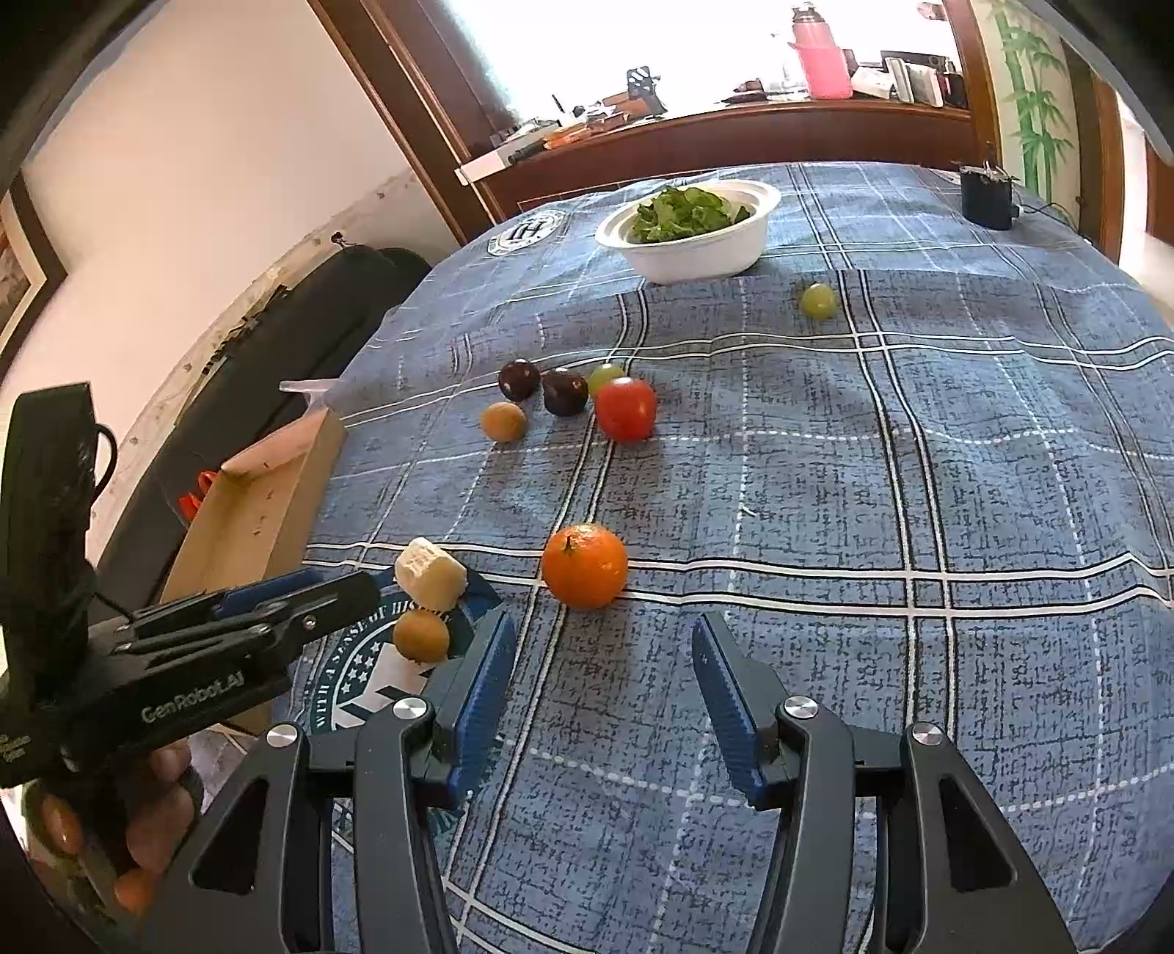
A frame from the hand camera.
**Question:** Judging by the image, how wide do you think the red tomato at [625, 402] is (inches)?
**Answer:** ~1.2in

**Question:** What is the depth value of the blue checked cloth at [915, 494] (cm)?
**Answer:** ~15.5cm

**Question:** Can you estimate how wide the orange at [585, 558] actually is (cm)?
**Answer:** ~3.3cm

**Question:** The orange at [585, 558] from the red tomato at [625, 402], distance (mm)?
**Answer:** ~89mm

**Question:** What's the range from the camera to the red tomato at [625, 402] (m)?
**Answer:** ~0.220m

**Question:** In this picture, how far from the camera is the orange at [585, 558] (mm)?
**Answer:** ~168mm

